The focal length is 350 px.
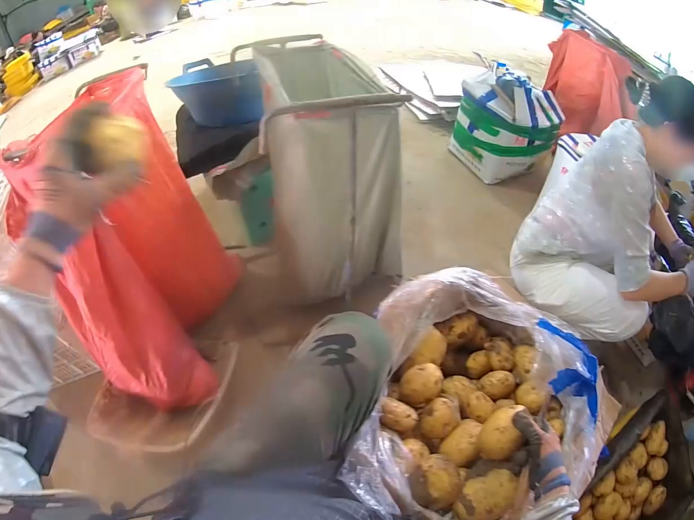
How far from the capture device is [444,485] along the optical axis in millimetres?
453

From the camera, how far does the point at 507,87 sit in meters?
1.217

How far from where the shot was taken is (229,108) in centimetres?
80.6

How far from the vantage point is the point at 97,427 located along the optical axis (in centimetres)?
70.2

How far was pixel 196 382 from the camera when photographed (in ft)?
2.672

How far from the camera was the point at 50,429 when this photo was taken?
206 mm

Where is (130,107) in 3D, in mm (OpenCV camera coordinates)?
(-424, -326, 565)

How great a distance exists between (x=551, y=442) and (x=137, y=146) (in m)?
0.657

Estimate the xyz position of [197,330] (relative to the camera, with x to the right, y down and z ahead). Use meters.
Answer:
(-0.449, 0.212, 0.968)

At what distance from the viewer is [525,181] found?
1.467 meters

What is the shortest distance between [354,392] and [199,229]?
56.6cm

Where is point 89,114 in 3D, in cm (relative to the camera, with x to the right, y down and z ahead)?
(-22.9, -14.3, 23.7)

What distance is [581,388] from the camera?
536 millimetres

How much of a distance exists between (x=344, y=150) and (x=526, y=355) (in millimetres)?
620

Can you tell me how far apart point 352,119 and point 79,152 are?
1.220ft

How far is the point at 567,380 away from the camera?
54.6cm
